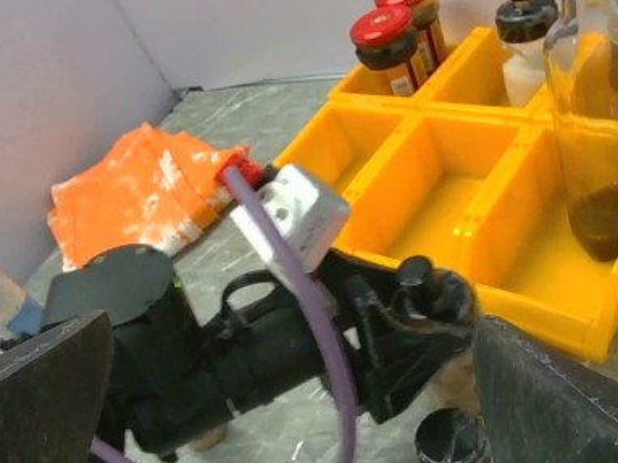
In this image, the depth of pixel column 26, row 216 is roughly 90 centimetres.
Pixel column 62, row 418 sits 12 centimetres from the camera.
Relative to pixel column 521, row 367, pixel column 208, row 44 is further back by 87 centimetres.
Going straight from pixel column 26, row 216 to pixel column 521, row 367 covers 90 centimetres.
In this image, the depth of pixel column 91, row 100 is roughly 97 centimetres.
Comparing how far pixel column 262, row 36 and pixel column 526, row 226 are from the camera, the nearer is pixel column 526, row 226.
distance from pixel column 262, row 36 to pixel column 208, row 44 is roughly 11 centimetres
